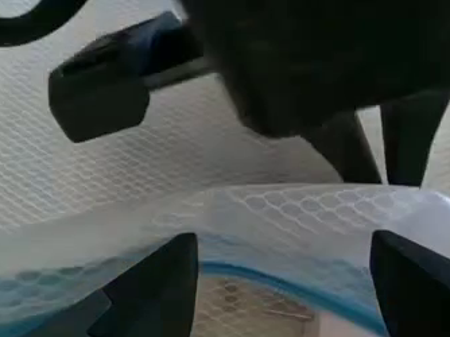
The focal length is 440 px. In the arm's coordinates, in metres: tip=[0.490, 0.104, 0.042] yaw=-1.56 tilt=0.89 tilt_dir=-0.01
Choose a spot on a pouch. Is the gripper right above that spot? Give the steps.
Pouch: at (279, 219)
Going straight down, the gripper lands at: (272, 306)
Gap right in the image ≈ 0.000 m
Gap up in the image ≈ 0.018 m
Image right, in the arm's axes = (cos(yaw), sin(yaw)) = (cos(-1.56), sin(-1.56)) = (0.011, -1.000)
Image up, in the arm's axes = (-sin(yaw), cos(yaw)) = (1.000, 0.011)
Move = gap right × image right + gap up × image up = 0.000 × (0.011, -1.000) + 0.018 × (1.000, 0.011) = (0.018, 0.000) m
New position = tip + move = (0.490, 0.104) + (0.018, 0.000) = (0.508, 0.104) m
Length of the move = √(0.018² + 0.000²) = 0.018 m
Lined up (within 0.02 m)? 0.018 < 0.02, so yes
